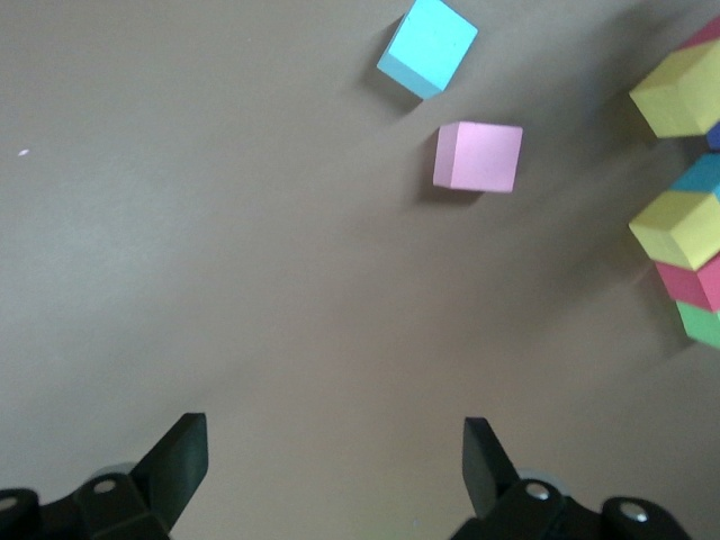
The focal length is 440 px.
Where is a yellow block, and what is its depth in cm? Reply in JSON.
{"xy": [676, 230], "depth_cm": 45.4}
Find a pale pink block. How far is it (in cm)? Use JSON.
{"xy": [701, 34], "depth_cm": 46.0}
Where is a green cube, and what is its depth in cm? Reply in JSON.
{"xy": [701, 323], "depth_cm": 53.0}
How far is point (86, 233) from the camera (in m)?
0.432
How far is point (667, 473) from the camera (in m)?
0.619
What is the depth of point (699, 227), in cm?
45.7
